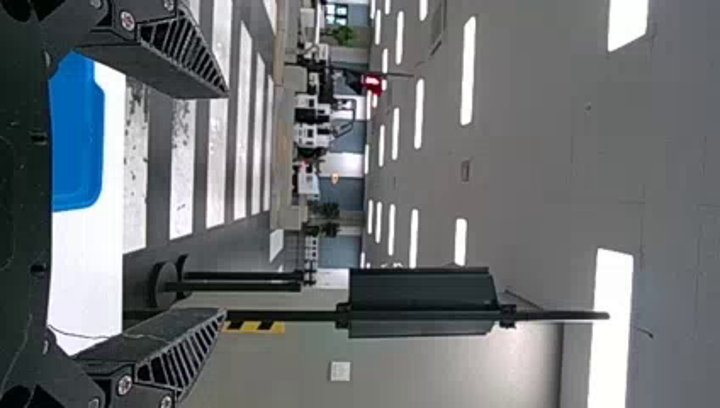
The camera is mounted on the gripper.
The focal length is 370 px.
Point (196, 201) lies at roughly 2.80m from the camera.
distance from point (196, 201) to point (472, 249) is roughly 2.89m
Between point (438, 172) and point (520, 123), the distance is 2.16m.
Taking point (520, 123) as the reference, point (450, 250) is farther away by 1.56m.
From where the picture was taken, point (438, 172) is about 5.34m away.
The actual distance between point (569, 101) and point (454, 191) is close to 2.30m.
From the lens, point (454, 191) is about 4.78m away.
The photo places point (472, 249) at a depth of 4.12m.
